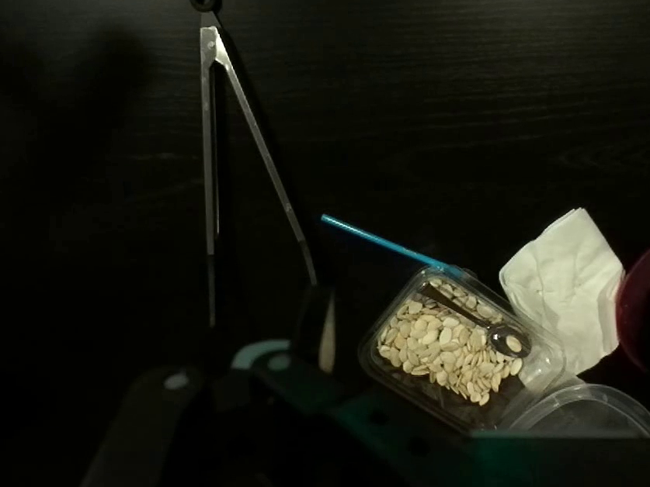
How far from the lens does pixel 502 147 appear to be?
0.55 m

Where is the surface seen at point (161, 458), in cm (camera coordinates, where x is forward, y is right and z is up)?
(9.1, -2.5, -3.3)

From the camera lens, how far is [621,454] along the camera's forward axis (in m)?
0.09

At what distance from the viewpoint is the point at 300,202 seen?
58.8 centimetres

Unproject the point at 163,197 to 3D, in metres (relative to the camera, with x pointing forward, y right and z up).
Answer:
(0.602, -0.164, 0.047)

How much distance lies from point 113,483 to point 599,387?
0.55m

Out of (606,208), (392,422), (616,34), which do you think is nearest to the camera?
(392,422)

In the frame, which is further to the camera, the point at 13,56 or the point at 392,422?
the point at 13,56

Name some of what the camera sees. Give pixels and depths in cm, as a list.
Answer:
- spoon (478, 319): 58.7 cm

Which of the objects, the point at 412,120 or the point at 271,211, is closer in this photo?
the point at 412,120

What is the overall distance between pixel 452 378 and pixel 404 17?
1.199 ft

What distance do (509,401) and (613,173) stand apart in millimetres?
267

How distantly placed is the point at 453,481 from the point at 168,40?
55.1 cm

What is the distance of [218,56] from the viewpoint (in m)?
0.54

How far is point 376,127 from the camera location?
0.56 metres

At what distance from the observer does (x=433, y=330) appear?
58.6 centimetres

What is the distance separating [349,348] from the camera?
0.64 metres

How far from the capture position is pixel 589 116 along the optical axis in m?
0.53
